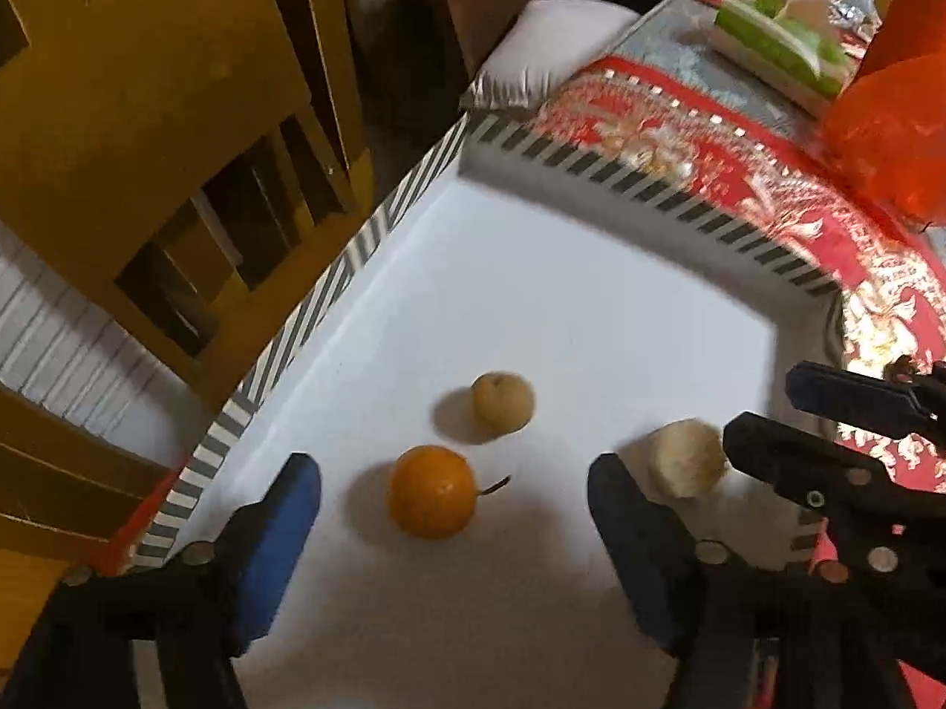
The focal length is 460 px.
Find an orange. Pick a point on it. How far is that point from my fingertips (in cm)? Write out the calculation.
Where the fingertips would meet: pixel (454, 458), depth ≈ 13.1 cm
Orange: pixel (431, 484), depth ≈ 14.5 cm
Ahead = object depth - fingertip depth = 14.5 - 13.1 = 1.4 cm
Right of the fingertips ≈ -0.8 cm
Down from the fingertips ≈ 1.3 cm
Total distance = sqrt(ahead^2 + right^2 + down^2) = sqrt(1.4^2 + (-0.8)^2 + 1.3^2) = 2.1 cm
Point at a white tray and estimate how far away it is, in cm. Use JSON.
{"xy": [485, 665], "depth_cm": 13.9}
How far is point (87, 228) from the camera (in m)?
0.342
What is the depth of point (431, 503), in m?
0.143
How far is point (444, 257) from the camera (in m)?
0.222
